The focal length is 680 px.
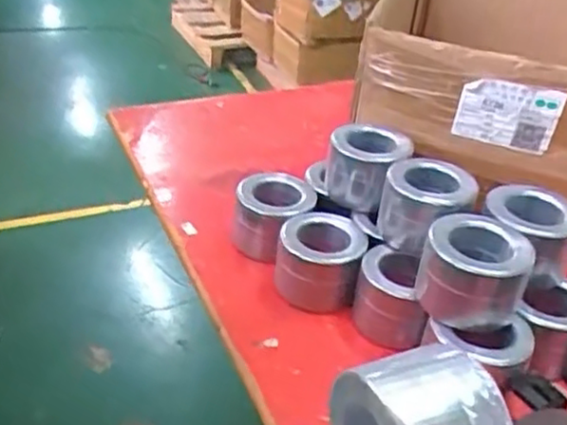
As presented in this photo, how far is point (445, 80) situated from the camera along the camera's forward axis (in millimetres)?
599

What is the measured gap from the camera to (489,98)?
1.925ft

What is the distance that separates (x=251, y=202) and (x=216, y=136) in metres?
0.23

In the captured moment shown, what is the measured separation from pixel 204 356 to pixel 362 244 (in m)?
1.08

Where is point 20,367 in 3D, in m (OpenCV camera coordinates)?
(-0.625, 0.369, 1.603)

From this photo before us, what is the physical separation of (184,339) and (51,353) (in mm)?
329

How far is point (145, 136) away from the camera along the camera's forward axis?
769 millimetres

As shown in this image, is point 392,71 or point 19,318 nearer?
point 392,71

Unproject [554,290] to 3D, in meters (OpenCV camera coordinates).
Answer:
(0.208, 0.060, 0.528)

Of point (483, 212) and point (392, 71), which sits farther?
point (392, 71)

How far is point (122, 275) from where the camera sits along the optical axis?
175.4 centimetres

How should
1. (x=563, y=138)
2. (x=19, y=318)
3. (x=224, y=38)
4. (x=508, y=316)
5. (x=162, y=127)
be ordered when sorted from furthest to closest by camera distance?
1. (x=224, y=38)
2. (x=19, y=318)
3. (x=162, y=127)
4. (x=563, y=138)
5. (x=508, y=316)

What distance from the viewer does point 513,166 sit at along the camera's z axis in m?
0.62

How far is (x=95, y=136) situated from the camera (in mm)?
2795

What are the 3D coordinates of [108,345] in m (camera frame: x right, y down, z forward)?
(-0.420, 0.320, 1.624)

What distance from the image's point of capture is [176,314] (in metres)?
1.63

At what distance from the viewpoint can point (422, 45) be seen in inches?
23.22

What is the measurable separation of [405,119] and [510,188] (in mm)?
127

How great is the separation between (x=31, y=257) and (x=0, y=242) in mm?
101

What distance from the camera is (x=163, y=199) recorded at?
0.67 metres

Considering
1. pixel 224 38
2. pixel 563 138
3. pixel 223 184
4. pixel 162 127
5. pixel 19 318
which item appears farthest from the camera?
pixel 224 38

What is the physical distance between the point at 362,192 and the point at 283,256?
0.11 m

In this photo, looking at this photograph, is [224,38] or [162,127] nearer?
[162,127]
